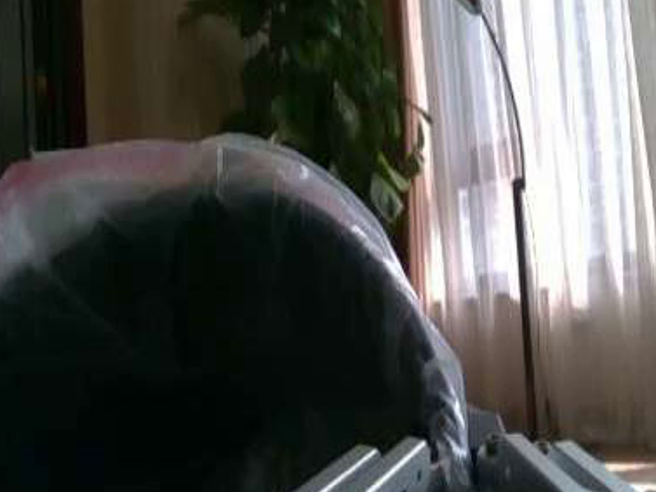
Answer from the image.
What's the depth to the point at [334, 209]? I need it in metres. A rough figure will do. Answer in JSON. Answer: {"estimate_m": 0.2}
Which of the point at [287, 305] and the point at [609, 155] is the camera farther from? Answer in JSON. Answer: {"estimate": "point at [609, 155]"}
Which one is less deep in the scene, the point at [80, 63] or the point at [326, 89]? Answer in JSON. Answer: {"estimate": "point at [326, 89]"}
Which object has the greater depth, the point at [623, 416] or the point at [20, 437]? Answer in JSON. Answer: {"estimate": "point at [623, 416]"}
Compute the norm of the vector from the point at [334, 209] to the point at [623, 416]. I need it in metres. A rough figure will do. Answer in JSON. Answer: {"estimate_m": 2.1}
